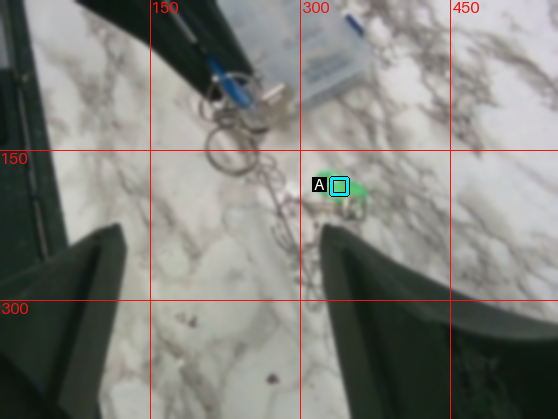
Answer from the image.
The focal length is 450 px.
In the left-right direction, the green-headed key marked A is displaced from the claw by 9.8 cm right.
